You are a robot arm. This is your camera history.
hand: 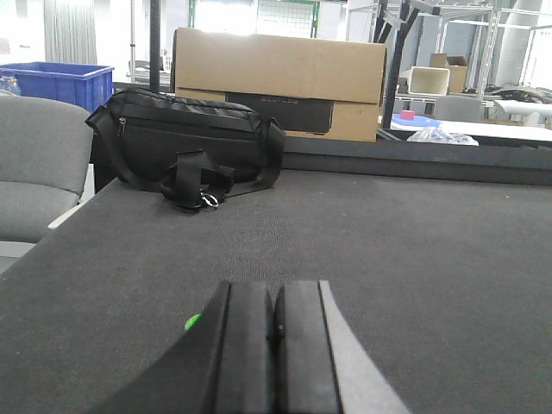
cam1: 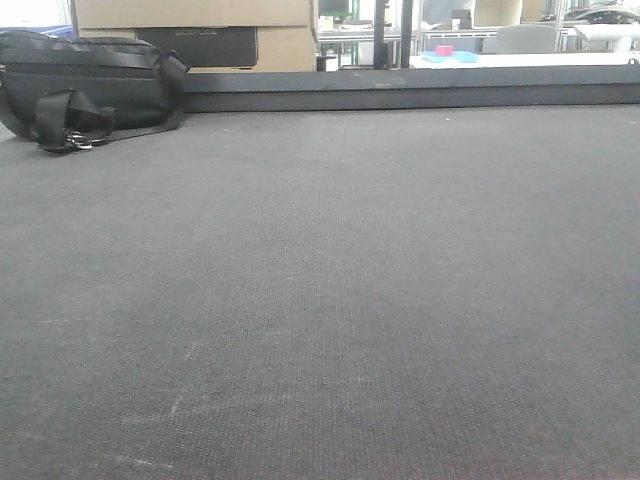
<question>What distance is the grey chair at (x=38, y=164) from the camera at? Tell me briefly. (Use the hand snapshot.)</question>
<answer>112.9 centimeters from the camera.</answer>
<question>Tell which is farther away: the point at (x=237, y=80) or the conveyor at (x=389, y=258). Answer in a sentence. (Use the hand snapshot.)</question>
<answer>The more distant is the point at (x=237, y=80).</answer>
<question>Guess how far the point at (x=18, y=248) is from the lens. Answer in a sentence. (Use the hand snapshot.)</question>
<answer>It's about 115.6 centimeters away.</answer>
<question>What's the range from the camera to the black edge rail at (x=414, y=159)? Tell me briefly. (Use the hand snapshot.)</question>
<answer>Somewhere near 94.4 centimeters.</answer>
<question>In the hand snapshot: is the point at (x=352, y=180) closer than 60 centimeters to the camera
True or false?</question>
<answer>False.</answer>
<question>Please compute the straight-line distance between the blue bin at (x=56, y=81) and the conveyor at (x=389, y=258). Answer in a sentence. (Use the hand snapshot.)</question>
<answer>It's about 123.5 centimeters.</answer>
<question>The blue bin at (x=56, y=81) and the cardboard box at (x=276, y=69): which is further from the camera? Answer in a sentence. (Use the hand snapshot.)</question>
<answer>It's the blue bin.</answer>
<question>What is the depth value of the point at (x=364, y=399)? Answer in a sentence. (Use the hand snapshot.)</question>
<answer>That's 7.1 centimeters.</answer>
